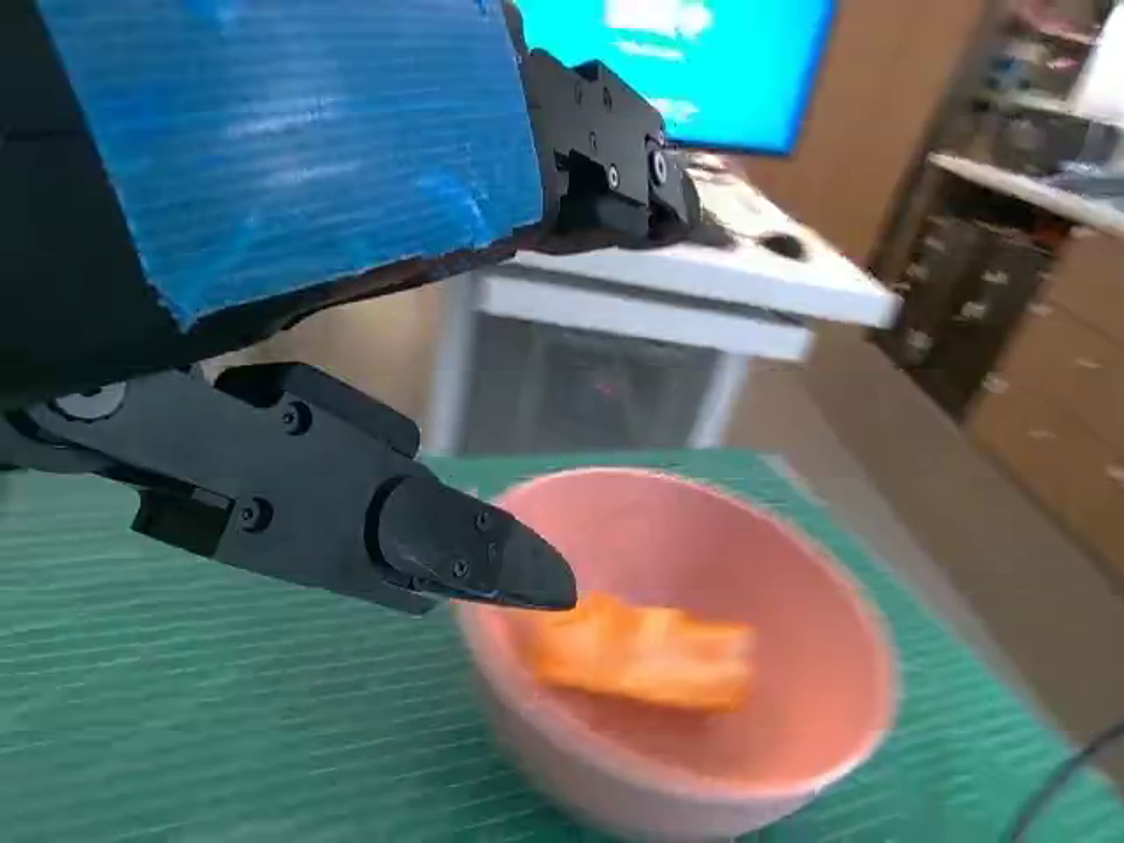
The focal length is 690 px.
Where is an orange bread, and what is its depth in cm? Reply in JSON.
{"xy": [661, 657], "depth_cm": 32.6}
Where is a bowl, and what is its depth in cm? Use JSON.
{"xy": [645, 536], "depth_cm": 39.6}
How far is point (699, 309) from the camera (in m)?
1.058
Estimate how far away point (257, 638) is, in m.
0.353
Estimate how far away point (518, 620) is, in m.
0.316
